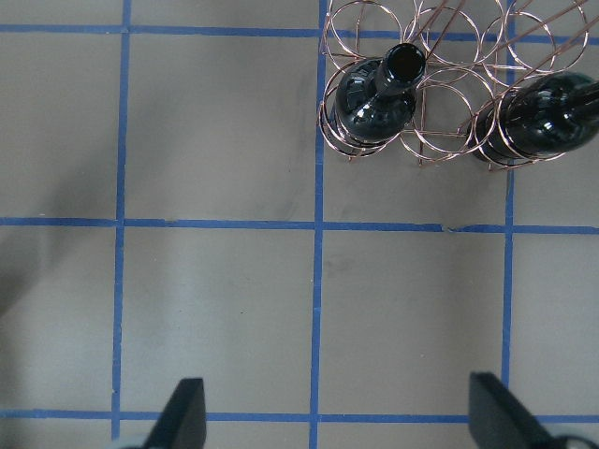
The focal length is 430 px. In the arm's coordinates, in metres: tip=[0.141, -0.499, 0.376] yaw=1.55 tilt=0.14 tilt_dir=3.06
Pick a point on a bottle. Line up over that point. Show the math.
Bottle: pixel (375, 100)
Spot straight below the gripper: (310, 286)
Offset right in the picture ≈ 0.051 m
Offset up in the picture ≈ 0.168 m
Picture right, in the arm's axes = (cos(yaw), sin(yaw)) = (cos(1.55), sin(1.55)) = (0.021, 1.000)
Picture up, in the arm's axes = (-sin(yaw), cos(yaw)) = (-1.000, 0.021)
Move = offset right * picture right + offset up * picture up = 0.051 * (0.021, 1.000) + 0.168 * (-1.000, 0.021) = (-0.167, 0.055) m
New position = tip + move = (0.141, -0.499) + (-0.167, 0.055) = (-0.026, -0.444) m
Distance to move = sqrt((-0.167)^2 + 0.055^2) = 0.176 m
Lined up already (within 0.02 m)? 0.176 >= 0.02, so no
